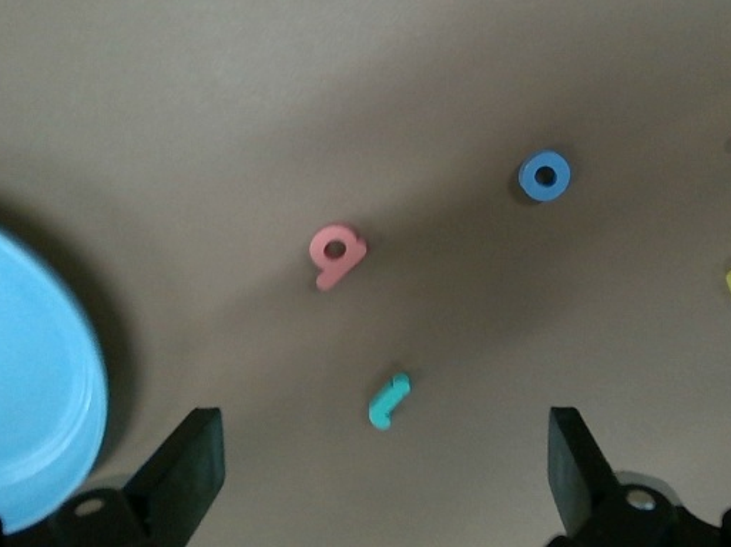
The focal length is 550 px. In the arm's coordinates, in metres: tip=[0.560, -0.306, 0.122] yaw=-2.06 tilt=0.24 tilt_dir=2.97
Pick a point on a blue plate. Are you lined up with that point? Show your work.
Blue plate: pixel (33, 365)
Going straight down, the gripper lands at: (382, 254)
Offset right in the picture ≈ -0.181 m
Offset up in the picture ≈ -0.049 m
Picture right, in the arm's axes = (cos(yaw), sin(yaw)) = (cos(-2.06), sin(-2.06)) = (-0.470, -0.883)
Picture up, in the arm's axes = (-sin(yaw), cos(yaw)) = (0.883, -0.470)
Move = offset right × picture right + offset up × picture up = -0.181 × (-0.470, -0.883) + (-0.049) × (0.883, -0.470) = (0.042, 0.183) m
Goal = tip + move = (0.560, -0.306) + (0.042, 0.183) = (0.602, -0.123) m
Length of the move = √(0.042² + 0.183²) = 0.188 m
Lined up (within 0.02 m)? 0.188 ≥ 0.02, so no
